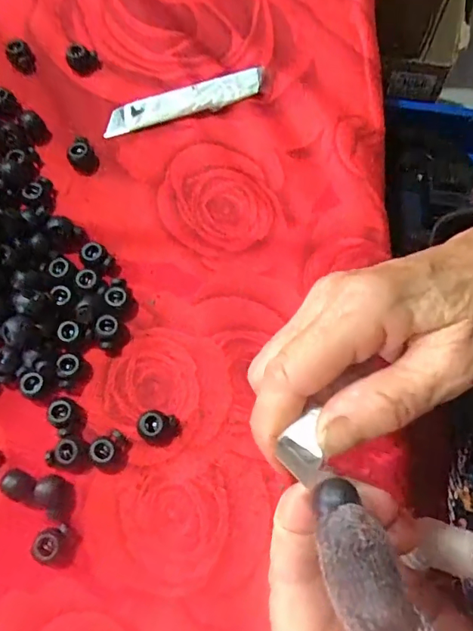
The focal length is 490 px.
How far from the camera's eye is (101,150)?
29.9 cm

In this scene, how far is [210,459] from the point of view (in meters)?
0.246

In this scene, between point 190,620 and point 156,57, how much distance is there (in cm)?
32.4

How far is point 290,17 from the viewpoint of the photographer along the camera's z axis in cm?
33.4

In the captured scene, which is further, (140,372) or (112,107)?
(112,107)

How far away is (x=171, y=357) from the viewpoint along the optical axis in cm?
26.5

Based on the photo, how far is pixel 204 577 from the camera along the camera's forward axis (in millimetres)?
228

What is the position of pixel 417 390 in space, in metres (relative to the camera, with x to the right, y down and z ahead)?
(0.062, 0.026, 0.167)

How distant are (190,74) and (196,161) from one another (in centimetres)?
6.5

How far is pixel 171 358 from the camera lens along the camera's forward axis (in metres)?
0.265

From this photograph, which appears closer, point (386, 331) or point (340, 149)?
point (386, 331)

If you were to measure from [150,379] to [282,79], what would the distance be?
208 mm

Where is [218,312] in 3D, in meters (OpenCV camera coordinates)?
(-0.010, -0.002, 0.272)

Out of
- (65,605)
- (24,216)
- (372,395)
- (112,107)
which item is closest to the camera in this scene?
(372,395)

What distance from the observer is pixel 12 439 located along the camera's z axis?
252 mm

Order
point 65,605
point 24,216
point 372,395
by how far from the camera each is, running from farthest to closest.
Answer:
1. point 24,216
2. point 65,605
3. point 372,395

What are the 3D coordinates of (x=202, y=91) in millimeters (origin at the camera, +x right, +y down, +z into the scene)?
(-21, -141, 306)

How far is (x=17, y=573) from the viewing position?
0.231 metres

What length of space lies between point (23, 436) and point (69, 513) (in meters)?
0.047

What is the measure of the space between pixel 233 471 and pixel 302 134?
0.203m

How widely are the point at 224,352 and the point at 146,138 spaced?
14.3 centimetres

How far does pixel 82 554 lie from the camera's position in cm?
23.4

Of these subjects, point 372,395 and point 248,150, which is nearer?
point 372,395
